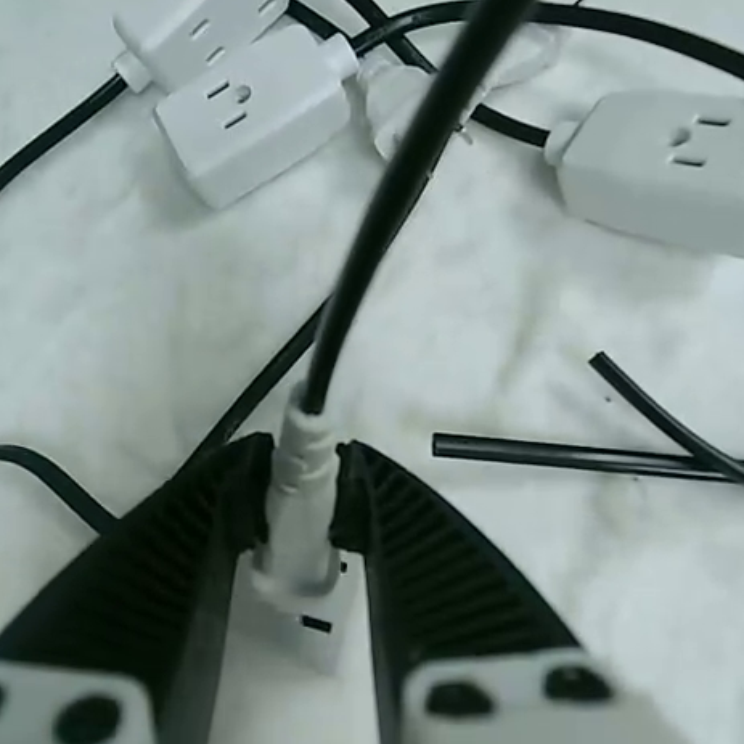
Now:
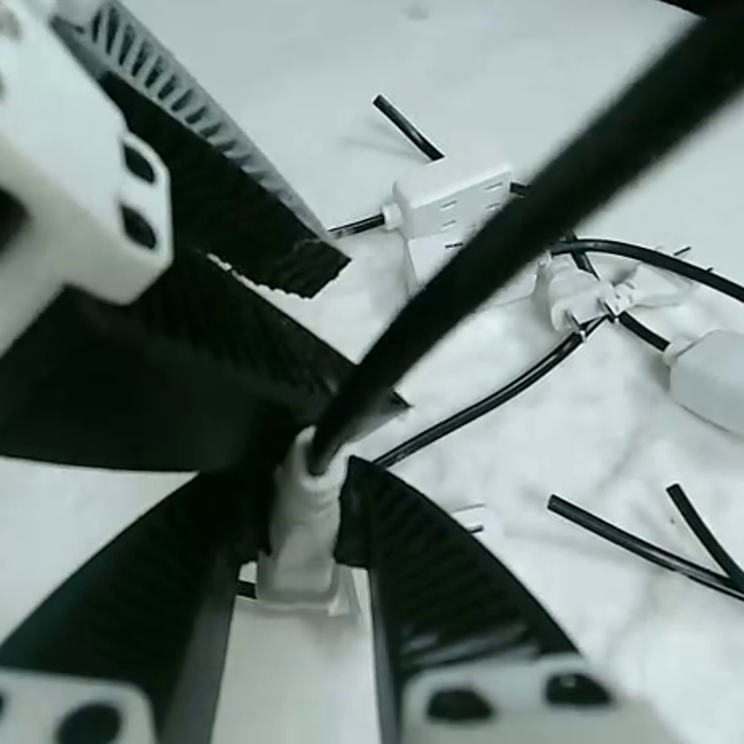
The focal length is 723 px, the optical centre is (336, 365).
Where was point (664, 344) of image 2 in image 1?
[542, 136]
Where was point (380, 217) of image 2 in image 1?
[117, 79]
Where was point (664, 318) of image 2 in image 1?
[535, 95]
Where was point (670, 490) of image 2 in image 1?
[595, 363]
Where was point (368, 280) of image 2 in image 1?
[135, 174]
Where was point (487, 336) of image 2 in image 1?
[305, 206]
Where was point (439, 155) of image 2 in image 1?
out of view
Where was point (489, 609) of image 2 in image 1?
on the gripper
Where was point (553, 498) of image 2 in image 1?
[436, 437]
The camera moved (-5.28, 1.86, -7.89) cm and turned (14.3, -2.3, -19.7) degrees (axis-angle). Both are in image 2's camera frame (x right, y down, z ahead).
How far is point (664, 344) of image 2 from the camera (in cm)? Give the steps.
Match in image 1: (542, 136)
Lens distortion: small
Without the rotation = (542, 136) rotated by (-14.3, 2.3, 19.7) degrees = (600, 403)
Disparity in x = 600 - 664 = -64 px
Pixels from centre = 600 - 336 = 264 px
Depth = (focal length · move right - pixels from centre · move ahead) / disparity = (723 · (-5.28) - 264 · (-7.89)) / (-64) = (-3817.44 - (-2082.96)) / (-64) = -1734.48 / (-64) = 27.1 cm
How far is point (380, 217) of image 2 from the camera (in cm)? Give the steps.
Match in image 1: (117, 79)
Lens distortion: small
Without the rotation = (117, 79) rotated by (-14.3, 2.3, 19.7) degrees = (233, 225)
Disparity in x = 233 - 380 = -147 px
Pixels from centre = 233 - 336 = -103 px
Depth = (focal length · move right - pixels from centre · move ahead) / disparity = (723 · (-5.28) - (-103) · (-7.89)) / (-147) = (-3817.44 - 812.67) / (-147) = -4630.11 / (-147) = 31.5 cm
